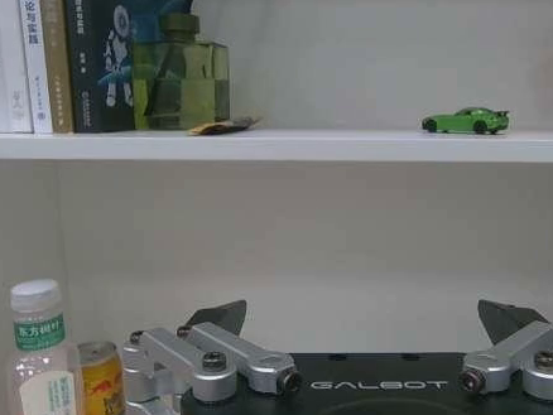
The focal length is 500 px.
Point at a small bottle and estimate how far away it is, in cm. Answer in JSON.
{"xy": [44, 392], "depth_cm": 45.4}
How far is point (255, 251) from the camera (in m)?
0.665
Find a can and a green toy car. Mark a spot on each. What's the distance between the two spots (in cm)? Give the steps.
Can: pixel (100, 384), depth ~ 55.6 cm
Green toy car: pixel (466, 122), depth ~ 46.2 cm
Difference in the image plane ~ 47.9 cm
Depth difference = 55.6 - 46.2 = 9.4 cm
Total distance = sqrt(difference in the image plane**2 + depth difference**2) = sqrt(47.9**2 + 9.4**2) = 48.8 cm
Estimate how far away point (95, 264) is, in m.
0.674
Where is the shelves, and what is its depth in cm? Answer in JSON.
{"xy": [366, 321], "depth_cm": 67.9}
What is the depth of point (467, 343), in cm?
68.0
